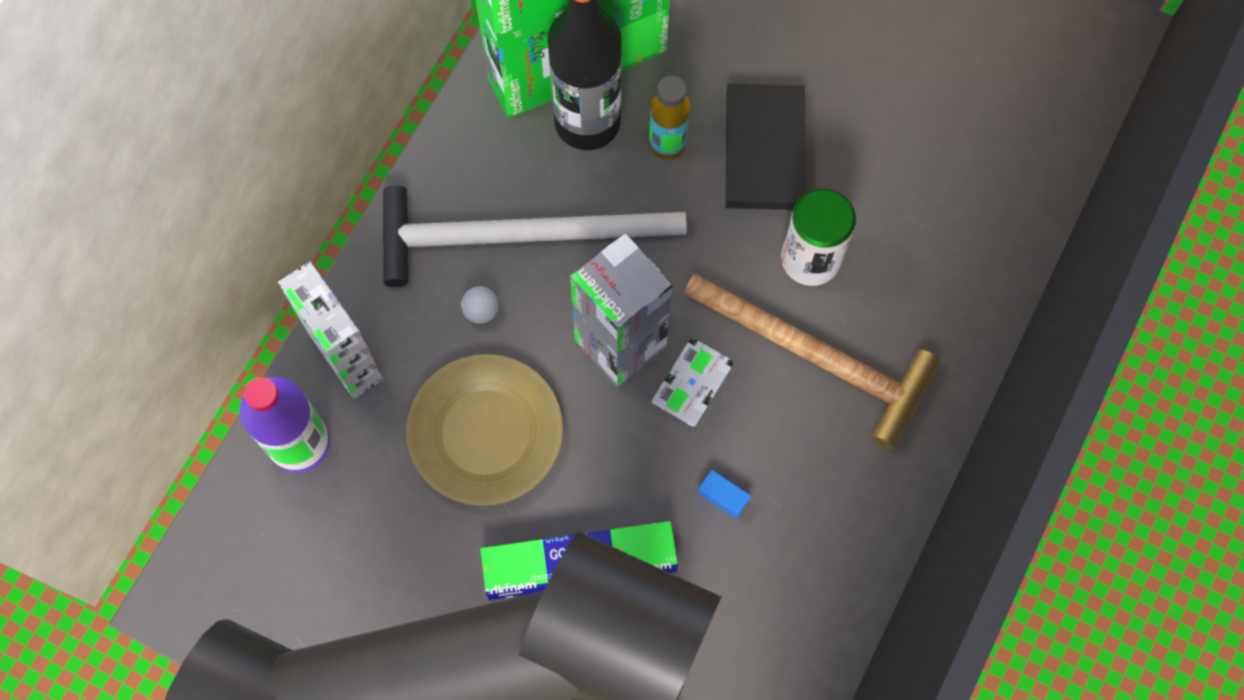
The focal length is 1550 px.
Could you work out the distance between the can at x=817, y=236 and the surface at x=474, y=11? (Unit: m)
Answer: Measured in 3D, the distance from the can at x=817, y=236 to the surface at x=474, y=11 is 1.33 metres.
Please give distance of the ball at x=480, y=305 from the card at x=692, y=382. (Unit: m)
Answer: The direct distance between the ball at x=480, y=305 and the card at x=692, y=382 works out to 0.24 metres.
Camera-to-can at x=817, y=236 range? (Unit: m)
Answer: The distance between the lens and the can at x=817, y=236 is 1.59 metres.
